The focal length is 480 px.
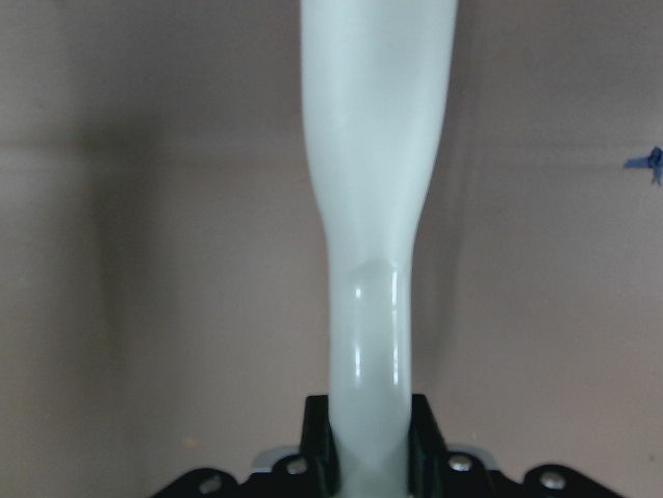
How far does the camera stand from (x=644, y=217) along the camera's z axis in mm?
230

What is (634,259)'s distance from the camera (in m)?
0.24

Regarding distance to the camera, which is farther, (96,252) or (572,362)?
(572,362)

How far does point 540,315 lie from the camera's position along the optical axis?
0.24 metres

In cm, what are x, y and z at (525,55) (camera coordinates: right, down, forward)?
(8.1, -8.1, 20.3)

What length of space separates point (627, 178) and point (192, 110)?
0.20 meters

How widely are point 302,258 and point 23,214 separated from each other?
0.12m

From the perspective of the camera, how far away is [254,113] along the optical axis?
202mm

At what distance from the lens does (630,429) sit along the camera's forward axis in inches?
10.62

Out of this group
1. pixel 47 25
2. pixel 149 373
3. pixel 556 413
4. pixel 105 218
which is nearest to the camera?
pixel 47 25

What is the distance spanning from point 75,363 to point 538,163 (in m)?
0.24

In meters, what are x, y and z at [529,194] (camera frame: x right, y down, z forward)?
(0.091, -0.025, 0.222)

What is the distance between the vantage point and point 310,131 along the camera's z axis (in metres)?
0.13

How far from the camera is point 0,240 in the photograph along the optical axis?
8.28 inches

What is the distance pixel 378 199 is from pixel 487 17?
0.12 meters

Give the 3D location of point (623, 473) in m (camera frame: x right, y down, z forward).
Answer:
(0.171, 0.131, 0.279)

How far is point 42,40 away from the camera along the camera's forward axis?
0.19 metres

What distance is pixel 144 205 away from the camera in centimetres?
21.0

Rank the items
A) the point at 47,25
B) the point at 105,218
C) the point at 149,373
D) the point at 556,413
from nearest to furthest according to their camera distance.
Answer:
the point at 47,25 < the point at 105,218 < the point at 149,373 < the point at 556,413

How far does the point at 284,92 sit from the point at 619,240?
17.3cm

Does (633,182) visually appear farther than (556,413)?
No

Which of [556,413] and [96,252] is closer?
[96,252]

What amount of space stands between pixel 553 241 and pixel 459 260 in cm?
4.6
